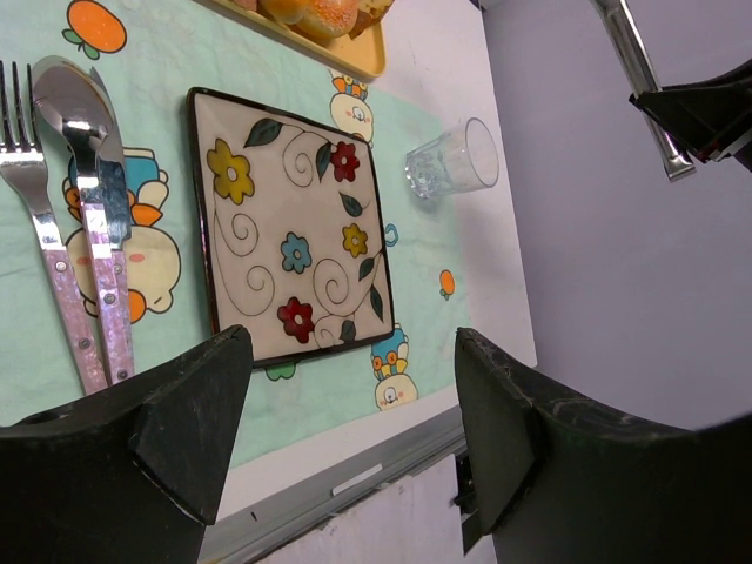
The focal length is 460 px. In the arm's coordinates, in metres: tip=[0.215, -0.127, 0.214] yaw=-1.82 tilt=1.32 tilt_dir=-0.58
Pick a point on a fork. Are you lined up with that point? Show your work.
Fork: at (21, 155)
Spot straight below the gripper: (99, 371)
Offset right in the image ≈ -0.059 m
Offset up in the image ≈ 0.115 m
Image right, in the arm's axes = (cos(yaw), sin(yaw)) = (cos(-1.82), sin(-1.82)) = (-0.247, -0.969)
Image up, in the arm's axes = (-sin(yaw), cos(yaw)) = (0.969, -0.247)
Move = offset right × image right + offset up × image up = -0.059 × (-0.247, -0.969) + 0.115 × (0.969, -0.247) = (0.126, 0.029) m
Target = tip + move = (0.215, -0.127) + (0.126, 0.029) = (0.341, -0.098) m
Length of the move = √(0.126² + 0.029²) = 0.129 m
Lined up (within 0.02 m)? 0.129 ≥ 0.02, so no
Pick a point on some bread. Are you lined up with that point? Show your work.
Bread: at (327, 18)
Spot straight below the gripper: (99, 371)
Offset right in the image ≈ 0.136 m
Offset up in the image ≈ 0.341 m
Image right, in the arm's axes = (cos(yaw), sin(yaw)) = (cos(-1.82), sin(-1.82)) = (-0.247, -0.969)
Image up, in the arm's axes = (-sin(yaw), cos(yaw)) = (0.969, -0.247)
Move = offset right × image right + offset up × image up = 0.136 × (-0.247, -0.969) + 0.341 × (0.969, -0.247) = (0.297, -0.216) m
Target = tip + move = (0.215, -0.127) + (0.297, -0.216) = (0.512, -0.343) m
Length of the move = √(0.297² + (-0.216)²) = 0.367 m
Lined up (within 0.02 m)? 0.367 ≥ 0.02, so no
